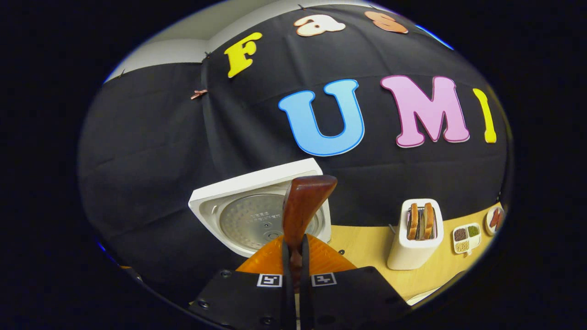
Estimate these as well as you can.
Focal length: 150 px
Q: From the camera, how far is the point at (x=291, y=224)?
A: Somewhere near 9.9cm.
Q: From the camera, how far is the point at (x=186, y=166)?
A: Somewhere near 73.9cm.
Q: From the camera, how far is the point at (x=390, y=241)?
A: Somewhere near 37.3cm.
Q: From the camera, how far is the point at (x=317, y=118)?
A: Somewhere near 53.8cm.
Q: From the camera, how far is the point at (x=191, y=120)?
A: Somewhere near 71.6cm.
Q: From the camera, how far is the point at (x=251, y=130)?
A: Somewhere near 67.0cm.
